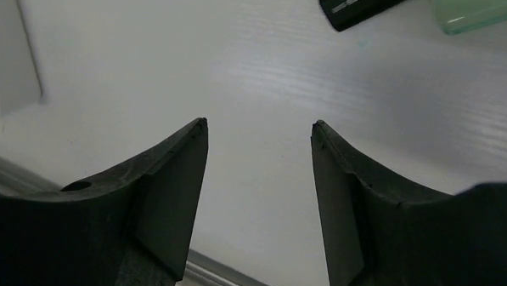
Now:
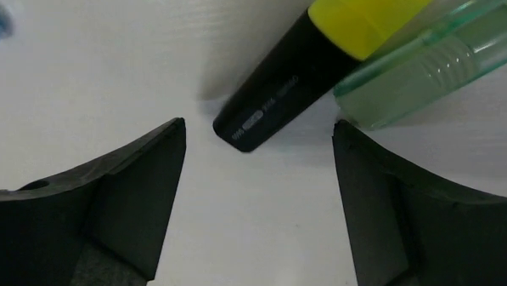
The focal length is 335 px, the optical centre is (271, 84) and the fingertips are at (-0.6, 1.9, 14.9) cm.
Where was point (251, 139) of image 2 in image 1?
[347, 16]
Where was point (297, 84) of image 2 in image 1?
out of view
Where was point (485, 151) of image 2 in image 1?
out of view
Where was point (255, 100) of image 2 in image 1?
out of view
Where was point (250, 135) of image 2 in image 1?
[349, 11]
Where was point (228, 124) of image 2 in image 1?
out of view
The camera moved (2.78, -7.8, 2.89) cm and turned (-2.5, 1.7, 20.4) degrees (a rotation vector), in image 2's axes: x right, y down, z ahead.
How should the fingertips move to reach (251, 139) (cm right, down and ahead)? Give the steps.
Same point in image 1: (347, 16)
Lens distortion: small
With the camera's turn undone = (347, 16) rotated by (2.5, -1.7, -20.4) degrees = (306, -19)
Shift in y = -19 - 139 = -158 px
Pixels from centre = -19 - 84 = -103 px
Depth = (focal length * move down - pixels from centre * move ahead) / shift = (335 * (-7.8) - (-103) * 2.89) / (-158) = (-2613 - (-297.67)) / (-158) = -2315.33 / (-158) = 14.7 cm
Right of the camera = (x - centre x) * depth / focal length = (251 - 271) * 14.7 / 335 = -0.9 cm
Down from the camera = (y - centre y) * depth / focal length = (139 - 84) * 14.7 / 335 = 2.4 cm
Offset = (right, down, depth) - fingertips = (-0.9, 2.4, 14.7) - (-0.6, 1.9, 14.9) = (-0.3, 0.5, -0.2) cm
Is that point where the fingertips would close? yes
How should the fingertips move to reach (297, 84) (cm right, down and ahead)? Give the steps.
Same point in image 1: out of view, so can't triangulate
Depth by eye: about 12.3 cm
Right of the camera = (x - centre x) * depth / focal length = (297 - 271) * 12.3 / 335 = 1.0 cm
Down from the camera = (y - centre y) * depth / focal length = (84 - 84) * 12.3 / 335 = 0.0 cm
Offset = (right, down, depth) - fingertips = (1.0, 0.0, 12.3) - (-0.6, 1.9, 14.9) = (1.6, -1.9, -2.6) cm
Is that point where the fingertips would close? no
